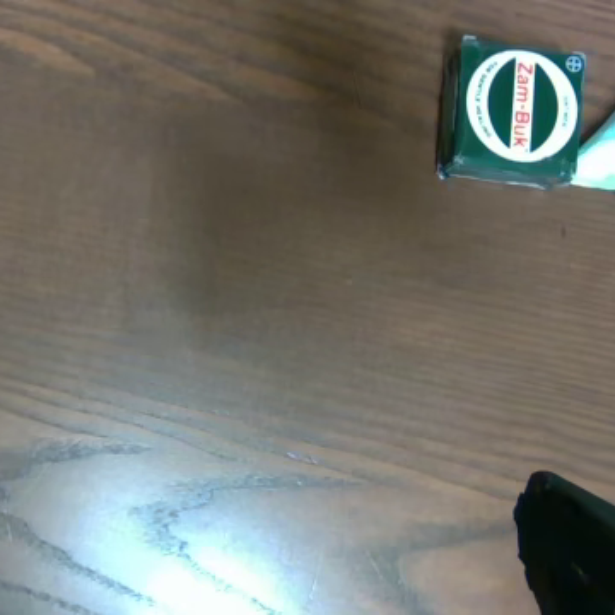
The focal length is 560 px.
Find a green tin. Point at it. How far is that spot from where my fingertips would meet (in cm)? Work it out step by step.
Where the fingertips would meet: at (242, 505), depth ≈ 9.5 cm
Green tin: at (509, 111), depth ≈ 26.5 cm
Forward = object depth − fingertip depth = 26.5 − 9.5 = 17.0 cm
Right of the fingertips ≈ 12.7 cm
Down from the fingertips ≈ -12.8 cm
Straight-line distance = √(forward² + right² + down²) = √(17.0² + 12.7² + (-12.8)²) = 24.8 cm
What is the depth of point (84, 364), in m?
0.278
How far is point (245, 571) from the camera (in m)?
0.273
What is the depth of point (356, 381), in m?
0.280
